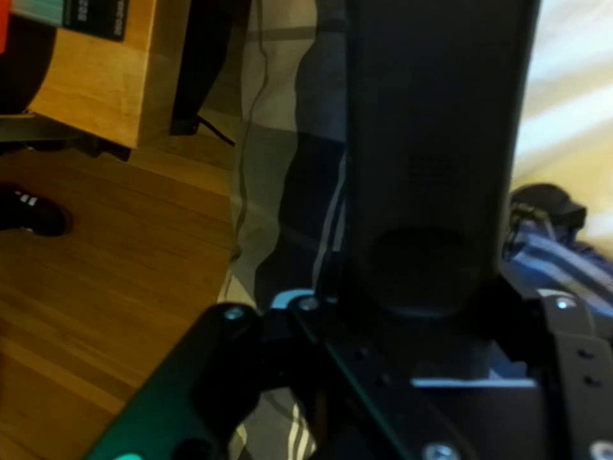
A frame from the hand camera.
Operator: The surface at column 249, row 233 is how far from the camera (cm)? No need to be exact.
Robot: 43 cm
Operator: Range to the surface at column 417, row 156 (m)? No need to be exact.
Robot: 0.13 m
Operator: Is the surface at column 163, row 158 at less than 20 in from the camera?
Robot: no
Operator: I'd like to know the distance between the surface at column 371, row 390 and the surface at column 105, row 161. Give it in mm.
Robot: 1299 mm
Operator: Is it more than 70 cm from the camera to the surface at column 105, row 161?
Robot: yes
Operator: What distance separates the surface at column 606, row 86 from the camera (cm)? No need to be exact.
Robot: 21 cm
